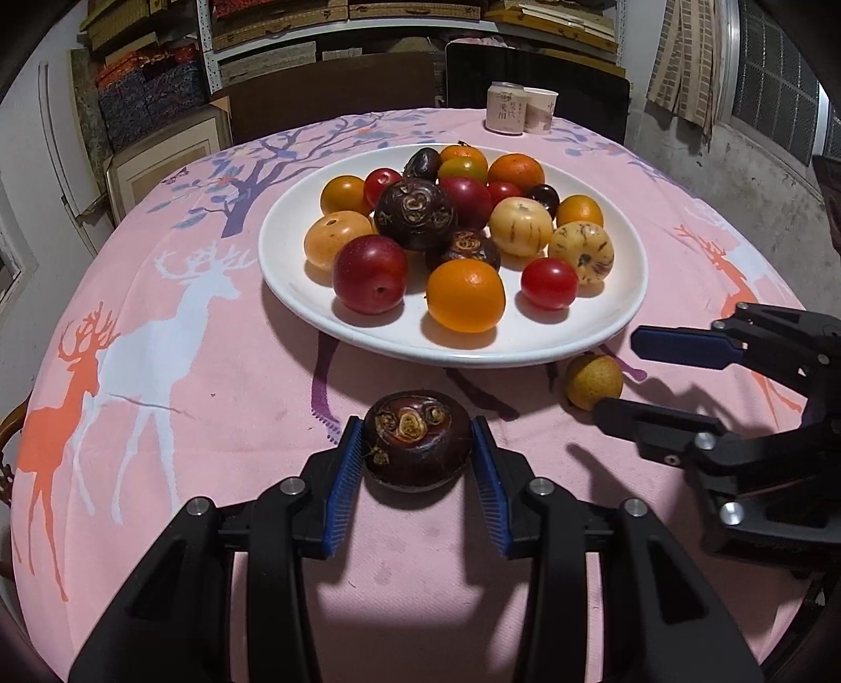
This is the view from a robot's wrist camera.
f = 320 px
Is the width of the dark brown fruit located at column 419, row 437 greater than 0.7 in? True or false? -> True
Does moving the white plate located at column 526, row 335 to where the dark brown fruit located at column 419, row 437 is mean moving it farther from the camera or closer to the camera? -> Closer
